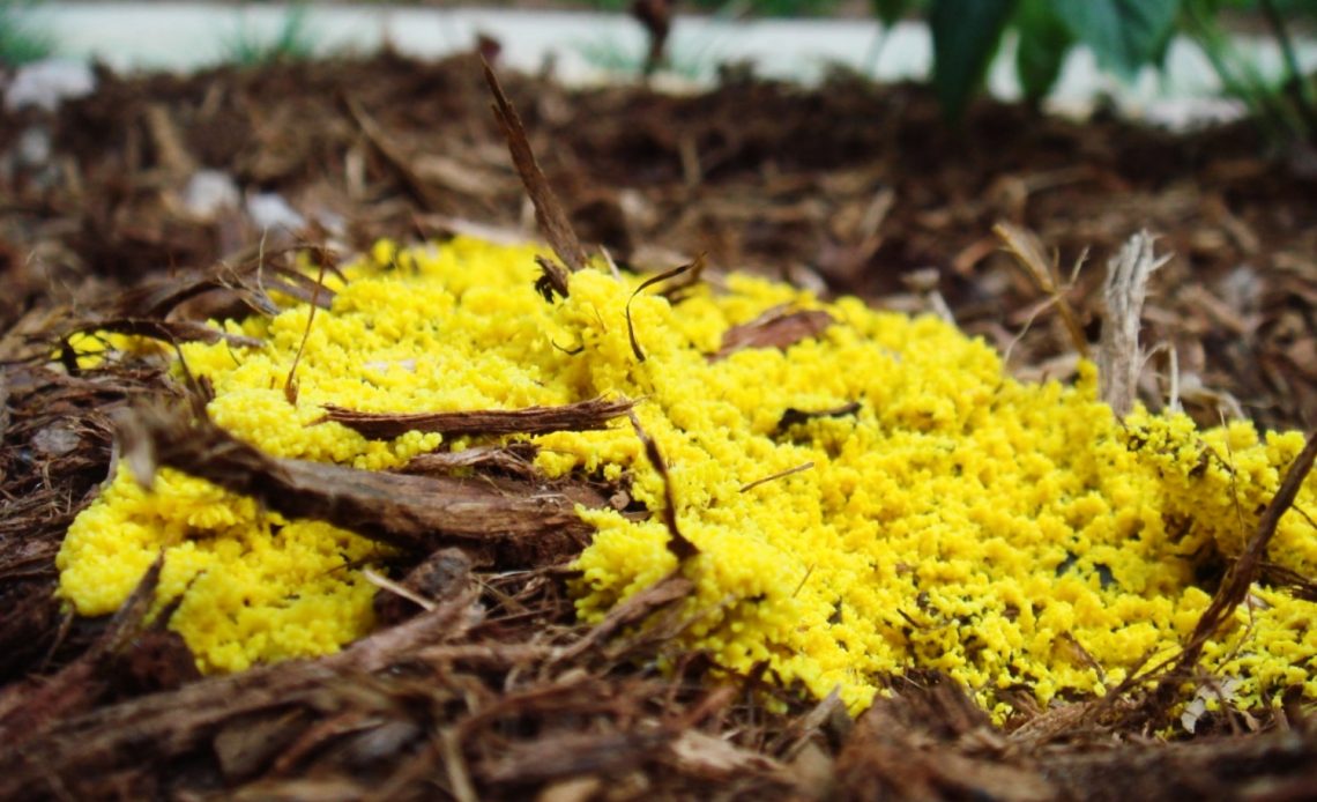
What is the maximum extent of the organic debris at (485, 418) in cm?
5.6 cm, roughly.

the splintered wood piece at (373, 494) or the dry plant stalk at (537, 195) nearer to camera
The closer one is the splintered wood piece.

Along the viewing direction, how far away is the organic debris at (485, 418) in cm?
Looks like 27.4 cm.

